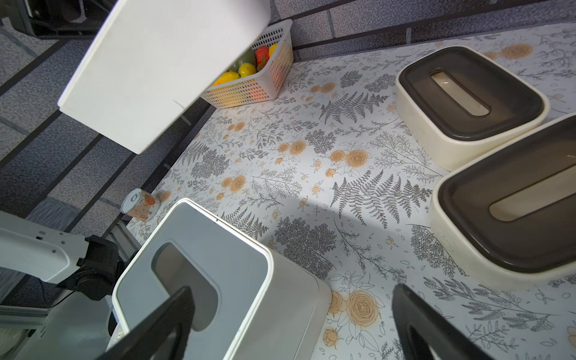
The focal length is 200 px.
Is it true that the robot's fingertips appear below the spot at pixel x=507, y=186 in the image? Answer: Yes.
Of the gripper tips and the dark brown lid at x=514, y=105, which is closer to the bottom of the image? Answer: The gripper tips are nearer the bottom of the image than the dark brown lid at x=514, y=105.
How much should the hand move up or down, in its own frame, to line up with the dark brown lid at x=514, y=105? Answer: Go 5.6 centimetres up.
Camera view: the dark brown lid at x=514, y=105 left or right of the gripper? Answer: Right, as far as I can tell.
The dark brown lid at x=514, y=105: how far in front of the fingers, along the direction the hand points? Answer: Something like 19.9 centimetres.
